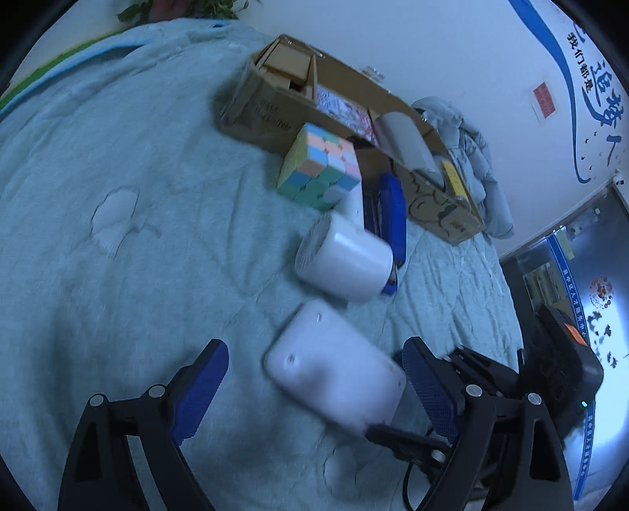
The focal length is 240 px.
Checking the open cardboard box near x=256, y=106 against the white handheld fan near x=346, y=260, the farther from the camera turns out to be the open cardboard box.
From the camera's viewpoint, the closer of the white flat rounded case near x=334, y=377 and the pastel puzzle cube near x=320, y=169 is the white flat rounded case.
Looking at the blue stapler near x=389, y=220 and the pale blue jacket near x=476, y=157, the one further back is the pale blue jacket.
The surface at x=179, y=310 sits 14.1 cm from the camera.
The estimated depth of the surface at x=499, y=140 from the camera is 93.5 cm.
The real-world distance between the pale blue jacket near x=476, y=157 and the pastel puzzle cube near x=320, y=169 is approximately 66.5 cm.
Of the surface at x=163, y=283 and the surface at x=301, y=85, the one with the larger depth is the surface at x=301, y=85.
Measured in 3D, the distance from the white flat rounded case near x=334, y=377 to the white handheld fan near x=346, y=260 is 8.7 cm.
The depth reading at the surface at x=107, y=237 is 12.1 cm.
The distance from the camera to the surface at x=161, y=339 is 12.6 cm.
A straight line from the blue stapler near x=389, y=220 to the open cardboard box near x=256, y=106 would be 19.4 cm long.
